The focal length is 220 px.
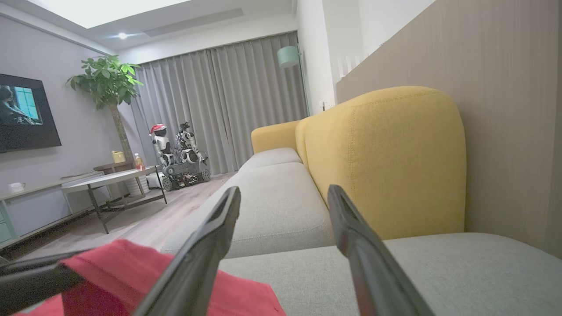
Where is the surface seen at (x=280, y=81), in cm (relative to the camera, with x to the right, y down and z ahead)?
(-1.3, -154.3, 354.7)

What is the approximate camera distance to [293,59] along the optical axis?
2.939m

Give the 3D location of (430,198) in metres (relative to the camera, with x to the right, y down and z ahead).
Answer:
(0.361, 0.056, 0.522)

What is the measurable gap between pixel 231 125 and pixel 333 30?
2410 millimetres

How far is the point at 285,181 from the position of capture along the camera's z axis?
3.458ft

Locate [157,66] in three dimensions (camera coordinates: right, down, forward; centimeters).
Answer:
(-206.3, -182.7, 354.4)

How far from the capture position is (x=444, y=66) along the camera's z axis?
0.565 m

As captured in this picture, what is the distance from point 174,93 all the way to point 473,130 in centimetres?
405.7

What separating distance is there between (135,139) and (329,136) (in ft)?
13.045

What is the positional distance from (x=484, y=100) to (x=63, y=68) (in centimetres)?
391.3

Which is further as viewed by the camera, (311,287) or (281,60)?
(281,60)

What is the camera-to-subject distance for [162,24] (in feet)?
10.092

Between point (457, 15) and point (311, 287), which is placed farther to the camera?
point (457, 15)

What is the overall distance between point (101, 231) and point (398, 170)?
2390mm

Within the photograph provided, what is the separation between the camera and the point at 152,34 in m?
3.269

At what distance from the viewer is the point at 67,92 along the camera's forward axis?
99.93 inches

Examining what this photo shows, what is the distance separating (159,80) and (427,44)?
13.288ft

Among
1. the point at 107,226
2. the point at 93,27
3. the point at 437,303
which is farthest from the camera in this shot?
the point at 93,27

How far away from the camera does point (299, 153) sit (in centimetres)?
213.7

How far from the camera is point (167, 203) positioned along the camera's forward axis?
2.460 meters

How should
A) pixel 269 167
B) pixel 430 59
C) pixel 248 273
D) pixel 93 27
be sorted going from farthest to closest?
1. pixel 93 27
2. pixel 269 167
3. pixel 430 59
4. pixel 248 273

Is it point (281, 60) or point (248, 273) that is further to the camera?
point (281, 60)

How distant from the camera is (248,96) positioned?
360.2 centimetres
